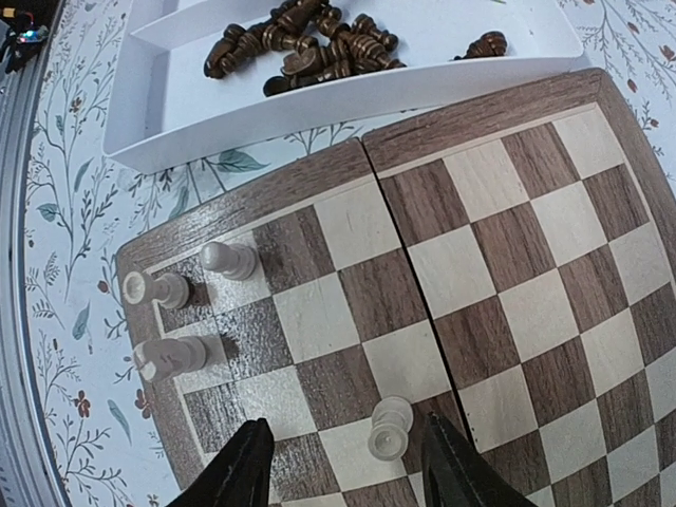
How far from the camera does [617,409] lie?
116mm

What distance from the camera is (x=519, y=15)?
0.176 metres

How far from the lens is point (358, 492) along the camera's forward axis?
130mm

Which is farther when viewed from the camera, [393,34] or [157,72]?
[157,72]

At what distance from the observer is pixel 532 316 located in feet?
0.428

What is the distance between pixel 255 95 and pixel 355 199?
10.0 cm

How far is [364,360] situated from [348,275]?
0.035m

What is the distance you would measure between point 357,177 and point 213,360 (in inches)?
4.05

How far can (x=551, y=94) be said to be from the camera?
14.2cm

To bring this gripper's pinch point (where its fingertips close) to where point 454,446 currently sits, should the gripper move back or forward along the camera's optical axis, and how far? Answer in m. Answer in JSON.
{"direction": "back", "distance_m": 0.019}

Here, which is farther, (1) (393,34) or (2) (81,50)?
(2) (81,50)

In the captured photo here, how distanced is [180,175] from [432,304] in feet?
0.522

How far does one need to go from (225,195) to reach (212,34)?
140 mm

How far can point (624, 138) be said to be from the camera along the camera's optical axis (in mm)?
133

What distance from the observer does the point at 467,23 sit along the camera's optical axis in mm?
180

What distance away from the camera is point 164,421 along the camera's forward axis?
0.495 feet

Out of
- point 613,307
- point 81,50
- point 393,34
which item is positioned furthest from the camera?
point 81,50

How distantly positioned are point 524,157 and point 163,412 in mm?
208

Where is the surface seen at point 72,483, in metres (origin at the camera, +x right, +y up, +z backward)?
(-0.203, -0.177, -0.181)

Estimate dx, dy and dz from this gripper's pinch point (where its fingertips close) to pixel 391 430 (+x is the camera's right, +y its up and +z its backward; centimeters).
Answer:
(1.5, -0.5, -1.1)

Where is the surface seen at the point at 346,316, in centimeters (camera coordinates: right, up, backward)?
(0.3, -2.6, -14.3)

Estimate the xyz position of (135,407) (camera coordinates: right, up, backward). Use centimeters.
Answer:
(-12.4, -9.4, -18.0)

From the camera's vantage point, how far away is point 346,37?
17.8 centimetres

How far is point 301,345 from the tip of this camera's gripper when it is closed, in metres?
0.056

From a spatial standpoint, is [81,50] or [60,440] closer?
[60,440]

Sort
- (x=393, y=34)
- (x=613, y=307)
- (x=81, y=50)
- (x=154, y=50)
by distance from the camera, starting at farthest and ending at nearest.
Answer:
(x=81, y=50), (x=154, y=50), (x=393, y=34), (x=613, y=307)

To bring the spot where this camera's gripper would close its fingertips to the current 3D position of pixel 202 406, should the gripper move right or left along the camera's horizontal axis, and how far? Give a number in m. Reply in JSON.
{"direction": "left", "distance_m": 0.065}
